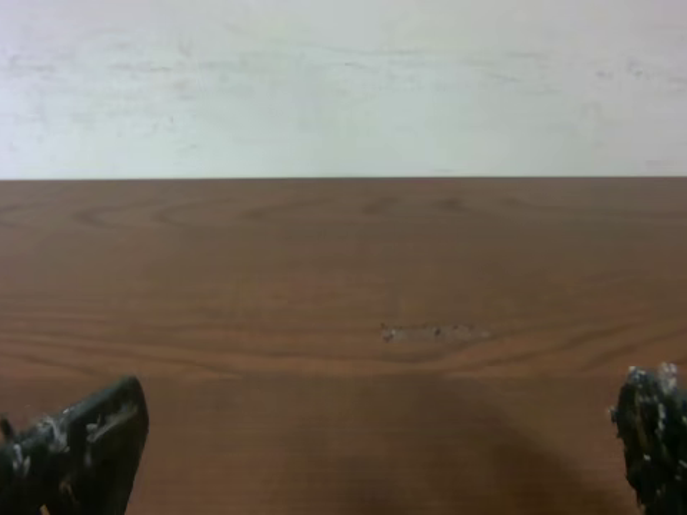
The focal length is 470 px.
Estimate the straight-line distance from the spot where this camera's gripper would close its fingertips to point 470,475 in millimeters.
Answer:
196

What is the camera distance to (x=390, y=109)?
1.842 feet

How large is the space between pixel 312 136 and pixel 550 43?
29.8 centimetres

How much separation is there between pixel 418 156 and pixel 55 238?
0.42m

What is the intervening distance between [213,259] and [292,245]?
3.05 inches

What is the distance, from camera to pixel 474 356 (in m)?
0.33

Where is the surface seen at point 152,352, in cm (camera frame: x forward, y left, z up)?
(35.5, 14.1, -7.1)

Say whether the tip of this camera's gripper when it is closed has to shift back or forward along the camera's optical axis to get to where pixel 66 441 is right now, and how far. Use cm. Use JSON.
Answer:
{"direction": "back", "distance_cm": 2.1}

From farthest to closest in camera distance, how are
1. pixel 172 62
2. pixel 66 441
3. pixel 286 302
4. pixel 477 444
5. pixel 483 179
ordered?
1. pixel 483 179
2. pixel 172 62
3. pixel 286 302
4. pixel 477 444
5. pixel 66 441

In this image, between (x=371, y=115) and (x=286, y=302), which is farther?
(x=371, y=115)

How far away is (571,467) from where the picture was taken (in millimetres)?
257

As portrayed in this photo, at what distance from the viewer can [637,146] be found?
0.56 m

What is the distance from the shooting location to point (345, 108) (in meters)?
0.56

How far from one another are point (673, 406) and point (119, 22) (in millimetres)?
622

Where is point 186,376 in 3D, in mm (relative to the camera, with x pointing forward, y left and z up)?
(332, 109, -84)

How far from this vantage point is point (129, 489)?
91mm

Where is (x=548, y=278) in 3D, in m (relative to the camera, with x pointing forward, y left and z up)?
(0.413, -0.188, -0.019)

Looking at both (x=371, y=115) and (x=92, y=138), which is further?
(x=92, y=138)

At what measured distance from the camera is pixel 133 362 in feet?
1.14

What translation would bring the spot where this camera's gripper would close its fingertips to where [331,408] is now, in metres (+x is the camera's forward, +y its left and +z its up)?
(0.208, 0.014, -0.063)

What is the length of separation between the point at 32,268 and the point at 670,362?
55.6 cm

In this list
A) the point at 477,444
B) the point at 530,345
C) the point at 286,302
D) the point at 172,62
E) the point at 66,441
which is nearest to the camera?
the point at 66,441

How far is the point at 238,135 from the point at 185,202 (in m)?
0.11

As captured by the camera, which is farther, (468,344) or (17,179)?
(17,179)

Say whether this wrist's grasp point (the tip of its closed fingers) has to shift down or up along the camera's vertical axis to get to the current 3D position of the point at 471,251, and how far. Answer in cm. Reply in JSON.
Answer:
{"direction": "up", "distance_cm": 4.1}

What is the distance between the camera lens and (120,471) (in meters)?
0.09

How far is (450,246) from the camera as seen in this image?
46.5 centimetres
